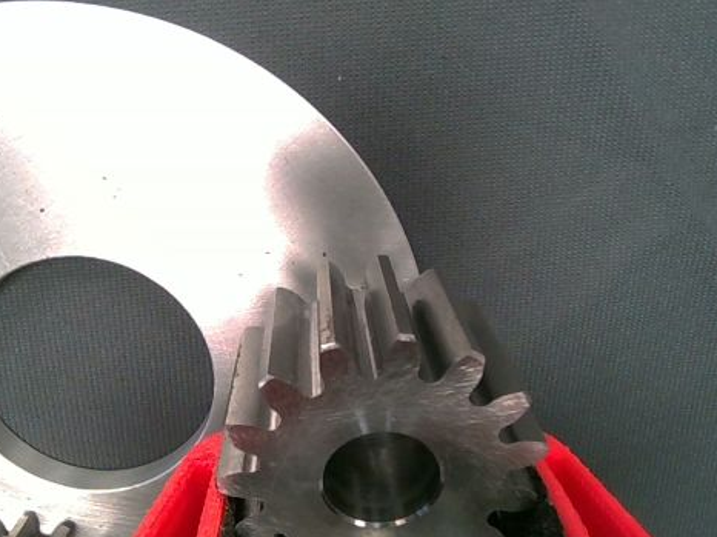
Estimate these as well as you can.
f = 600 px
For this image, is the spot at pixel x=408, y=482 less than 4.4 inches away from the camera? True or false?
True.
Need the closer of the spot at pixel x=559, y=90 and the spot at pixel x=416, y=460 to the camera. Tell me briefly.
The spot at pixel x=416, y=460, by the look of it.
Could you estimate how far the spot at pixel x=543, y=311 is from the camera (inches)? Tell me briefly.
Estimated at 4.9 inches.
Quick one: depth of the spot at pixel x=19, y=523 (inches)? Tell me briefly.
About 4.5 inches from the camera.
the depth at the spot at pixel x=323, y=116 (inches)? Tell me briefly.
Estimated at 4.3 inches.
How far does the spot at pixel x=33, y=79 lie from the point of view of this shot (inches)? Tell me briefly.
The depth is 3.8 inches.
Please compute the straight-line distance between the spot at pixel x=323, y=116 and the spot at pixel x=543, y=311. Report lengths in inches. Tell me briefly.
approx 2.3 inches
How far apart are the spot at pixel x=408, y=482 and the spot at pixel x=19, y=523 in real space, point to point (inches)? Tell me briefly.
approx 3.5 inches
